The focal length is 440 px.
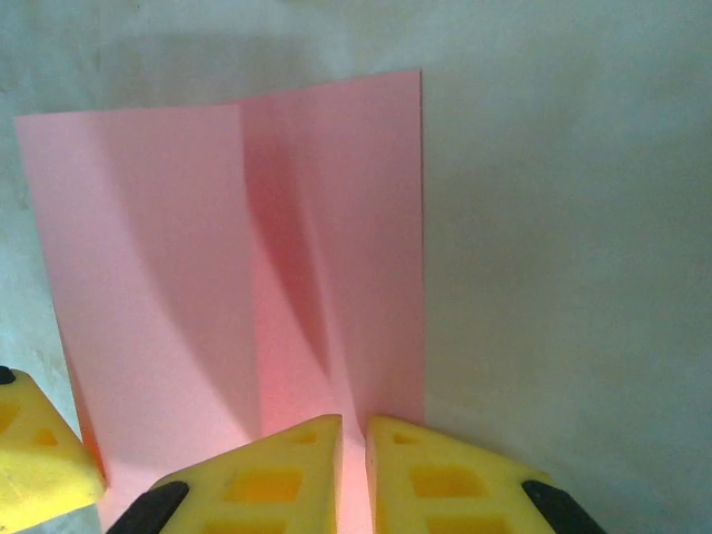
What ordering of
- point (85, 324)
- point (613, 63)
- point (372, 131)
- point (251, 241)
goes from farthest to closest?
point (85, 324), point (251, 241), point (372, 131), point (613, 63)

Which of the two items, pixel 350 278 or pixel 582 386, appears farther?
pixel 350 278

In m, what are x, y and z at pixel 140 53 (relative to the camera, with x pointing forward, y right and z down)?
(0.109, -0.054, -0.055)

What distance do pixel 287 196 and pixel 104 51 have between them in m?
0.074

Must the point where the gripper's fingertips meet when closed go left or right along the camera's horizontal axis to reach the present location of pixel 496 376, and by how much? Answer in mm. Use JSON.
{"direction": "right", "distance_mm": 23}

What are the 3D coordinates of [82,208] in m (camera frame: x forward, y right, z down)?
(0.158, -0.099, -0.023)

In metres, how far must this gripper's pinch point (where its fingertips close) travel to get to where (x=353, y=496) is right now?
0.023

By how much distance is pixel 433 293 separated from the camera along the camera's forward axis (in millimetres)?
77

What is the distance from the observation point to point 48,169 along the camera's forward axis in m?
0.162

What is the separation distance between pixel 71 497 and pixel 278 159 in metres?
0.101

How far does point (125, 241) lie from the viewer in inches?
5.77

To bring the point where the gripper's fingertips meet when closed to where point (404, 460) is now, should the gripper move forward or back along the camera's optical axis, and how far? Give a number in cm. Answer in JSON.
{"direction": "back", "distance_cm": 2.3}

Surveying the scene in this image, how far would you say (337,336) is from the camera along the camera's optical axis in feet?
0.312

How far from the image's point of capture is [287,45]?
0.083m

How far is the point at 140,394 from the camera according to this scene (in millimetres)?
164

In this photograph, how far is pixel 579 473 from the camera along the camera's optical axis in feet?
0.227

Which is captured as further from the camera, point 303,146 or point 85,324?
point 85,324

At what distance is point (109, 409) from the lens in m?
0.185

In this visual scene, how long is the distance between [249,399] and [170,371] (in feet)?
0.131

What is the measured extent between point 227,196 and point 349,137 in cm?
4.1

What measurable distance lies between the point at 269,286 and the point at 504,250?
0.193 ft

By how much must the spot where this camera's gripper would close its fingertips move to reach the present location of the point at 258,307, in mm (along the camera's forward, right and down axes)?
(17, -25, -26)

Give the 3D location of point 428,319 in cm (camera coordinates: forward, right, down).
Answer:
(7.9, 1.3, 0.9)

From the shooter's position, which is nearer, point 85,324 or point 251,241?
point 251,241

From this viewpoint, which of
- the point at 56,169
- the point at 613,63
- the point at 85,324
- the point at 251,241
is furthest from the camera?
the point at 85,324

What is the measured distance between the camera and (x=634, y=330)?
0.197 feet
